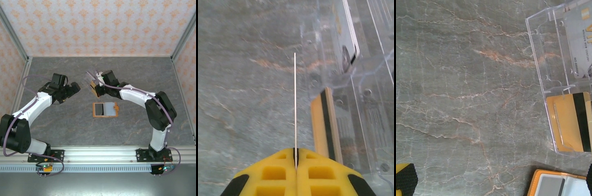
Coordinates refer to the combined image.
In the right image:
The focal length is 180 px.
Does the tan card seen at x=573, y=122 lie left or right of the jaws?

right

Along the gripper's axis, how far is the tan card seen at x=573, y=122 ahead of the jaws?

around 12.6 cm

